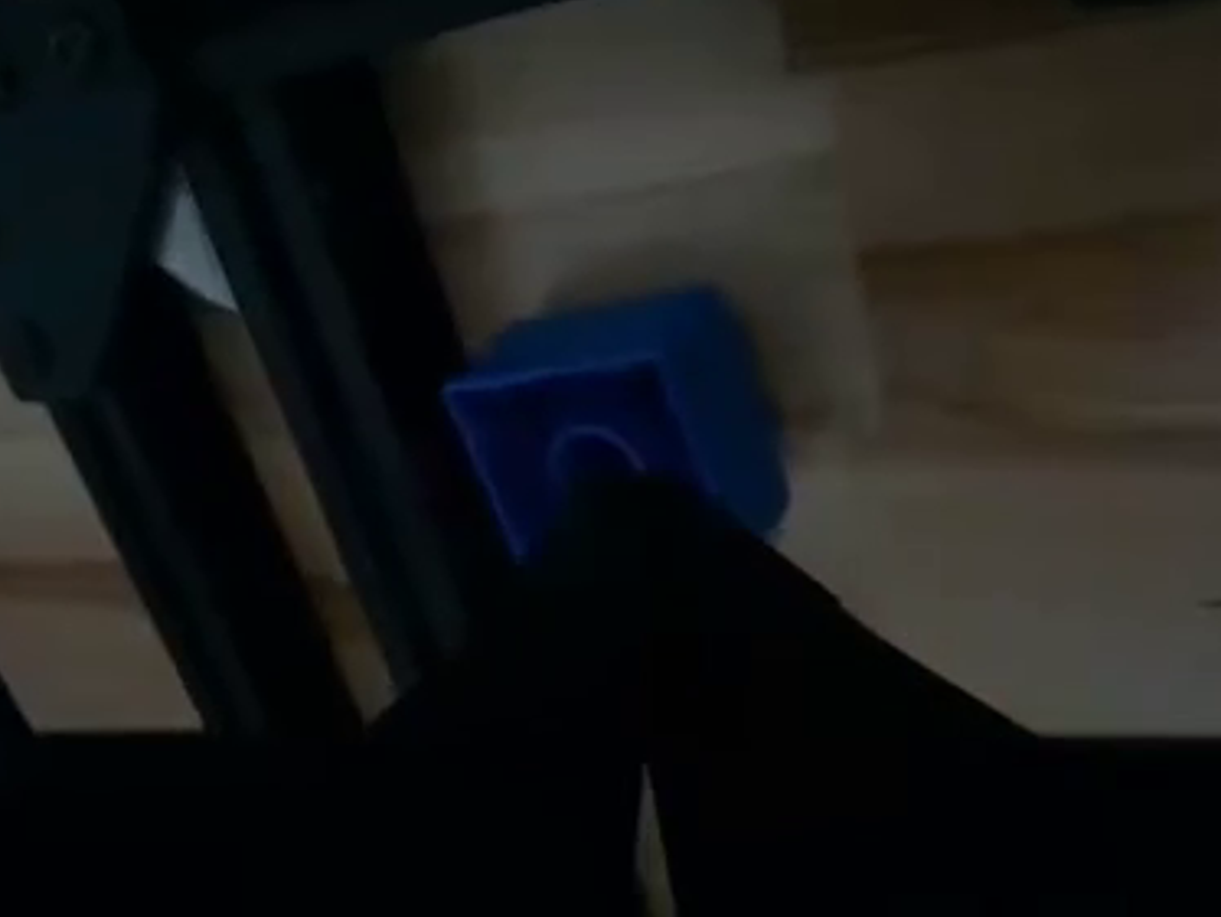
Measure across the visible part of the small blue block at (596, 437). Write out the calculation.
Actual size: about 3.9 cm
Opposite edges: (472, 462), (773, 402)
Size in the image = sqrt((773 - 472)^2 + (462 - 402)^2) = 307 px
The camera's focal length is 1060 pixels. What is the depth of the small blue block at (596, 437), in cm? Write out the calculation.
Distance = focal length * actual size / size in the image = 1060 * 3.9 / 307 = 13.5 cm
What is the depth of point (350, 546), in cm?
15.6
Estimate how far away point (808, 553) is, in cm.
14.5
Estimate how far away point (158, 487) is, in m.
0.174
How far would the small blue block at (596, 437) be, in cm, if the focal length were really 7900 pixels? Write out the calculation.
Distance = focal length * actual size / size in the image = 7900 * 3.9 / 307 = 100.4 cm
